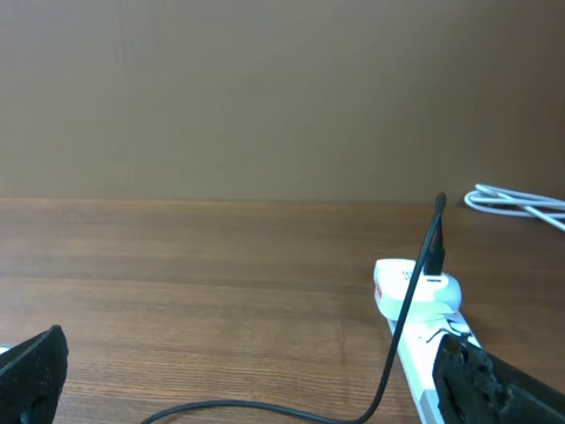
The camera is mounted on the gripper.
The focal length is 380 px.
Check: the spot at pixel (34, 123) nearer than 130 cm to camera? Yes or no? Yes.
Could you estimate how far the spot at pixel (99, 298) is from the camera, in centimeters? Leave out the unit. 39.7
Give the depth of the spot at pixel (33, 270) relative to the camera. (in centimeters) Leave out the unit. 43.9
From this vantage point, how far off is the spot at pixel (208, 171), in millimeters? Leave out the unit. 622
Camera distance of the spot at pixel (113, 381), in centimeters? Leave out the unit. 30.2
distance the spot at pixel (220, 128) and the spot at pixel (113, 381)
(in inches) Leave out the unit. 15.6
